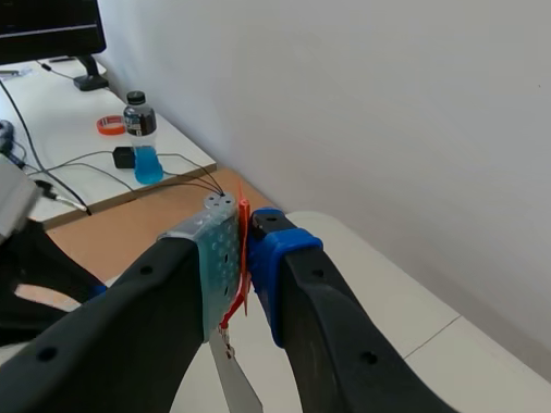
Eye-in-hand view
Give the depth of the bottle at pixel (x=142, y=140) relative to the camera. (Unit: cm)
100.4 centimetres
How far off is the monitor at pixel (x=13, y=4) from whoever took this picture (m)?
1.138 metres
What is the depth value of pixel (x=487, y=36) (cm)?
50.3 centimetres
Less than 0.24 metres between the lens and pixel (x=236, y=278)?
Yes
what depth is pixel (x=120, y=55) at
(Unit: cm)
151.8 centimetres
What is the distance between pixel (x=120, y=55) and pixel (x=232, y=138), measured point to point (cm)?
71.7 centimetres
